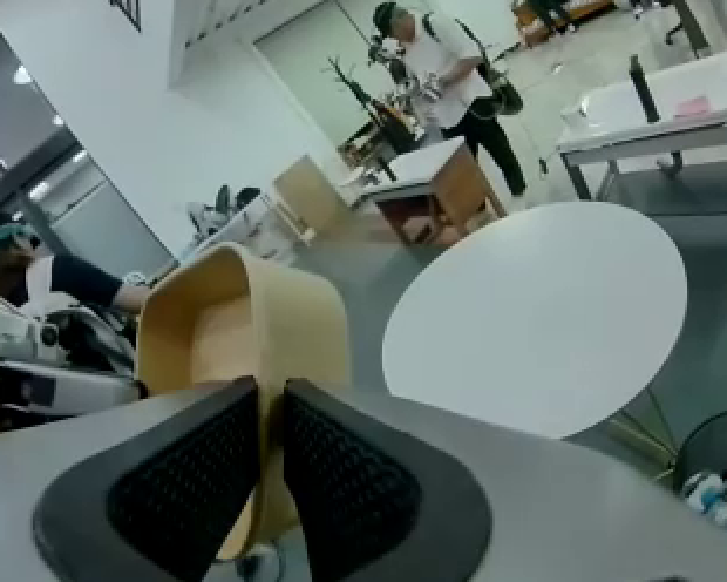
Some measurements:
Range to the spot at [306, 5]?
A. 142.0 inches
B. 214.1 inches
A
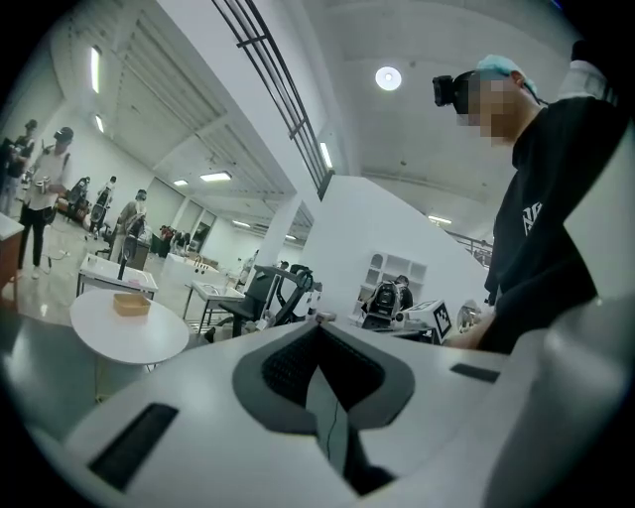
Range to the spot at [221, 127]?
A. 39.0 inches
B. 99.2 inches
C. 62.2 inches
C
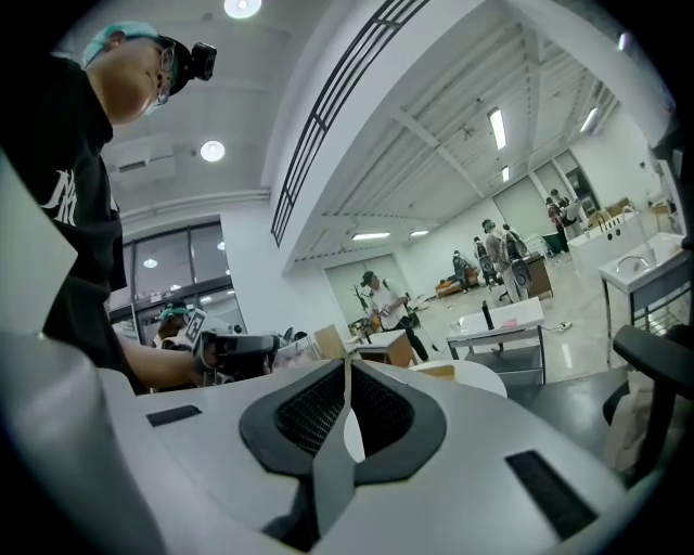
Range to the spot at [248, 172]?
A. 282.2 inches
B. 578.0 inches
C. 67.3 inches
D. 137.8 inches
D
